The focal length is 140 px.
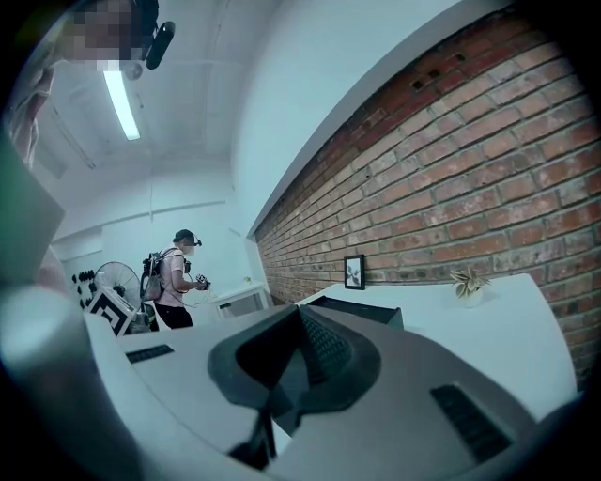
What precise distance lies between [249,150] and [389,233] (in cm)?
145.7

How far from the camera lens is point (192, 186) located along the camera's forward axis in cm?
199.1

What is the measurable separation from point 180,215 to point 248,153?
5.087 ft

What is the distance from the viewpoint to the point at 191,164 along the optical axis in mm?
2016

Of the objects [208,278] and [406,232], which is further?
[208,278]

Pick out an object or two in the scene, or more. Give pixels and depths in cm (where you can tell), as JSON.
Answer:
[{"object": "person", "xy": [177, 283]}, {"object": "box", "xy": [362, 308], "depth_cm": 27.5}]

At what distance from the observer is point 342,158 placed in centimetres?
57.9

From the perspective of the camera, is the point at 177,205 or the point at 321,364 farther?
the point at 177,205

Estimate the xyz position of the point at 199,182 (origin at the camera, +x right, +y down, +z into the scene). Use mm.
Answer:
(-1756, -951, 2052)

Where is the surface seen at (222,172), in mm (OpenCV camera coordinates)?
(-1449, -1197, 2266)

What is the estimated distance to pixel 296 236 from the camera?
3.508ft

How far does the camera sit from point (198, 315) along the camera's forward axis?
1676 millimetres

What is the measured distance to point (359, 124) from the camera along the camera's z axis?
18.19 inches

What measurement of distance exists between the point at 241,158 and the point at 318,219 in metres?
1.438

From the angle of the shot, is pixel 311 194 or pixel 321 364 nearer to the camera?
pixel 321 364

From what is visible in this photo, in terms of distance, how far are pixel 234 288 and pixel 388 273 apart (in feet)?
4.973

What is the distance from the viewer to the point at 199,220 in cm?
196.7

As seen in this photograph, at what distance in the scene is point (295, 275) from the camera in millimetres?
1212
